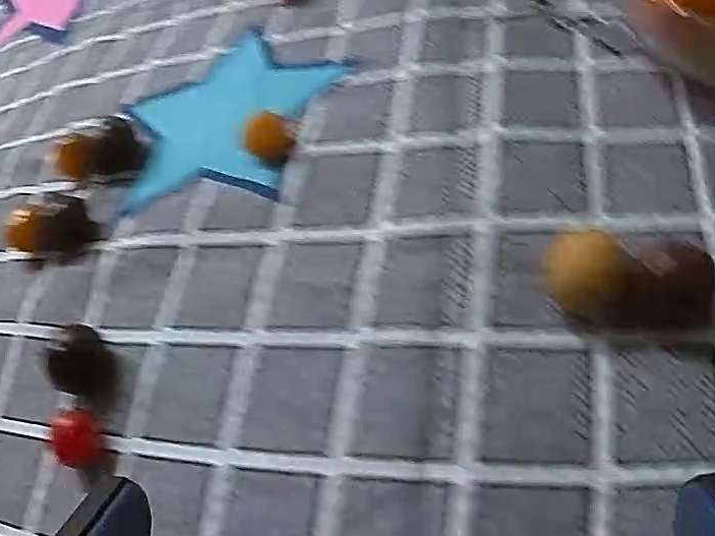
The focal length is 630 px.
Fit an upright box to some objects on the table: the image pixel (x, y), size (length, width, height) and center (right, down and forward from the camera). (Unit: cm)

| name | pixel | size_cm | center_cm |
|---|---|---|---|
| dark brown round fruit | [77, 360] | [2.5, 1.7, 2.0] | [-10.4, 3.5, 21.6] |

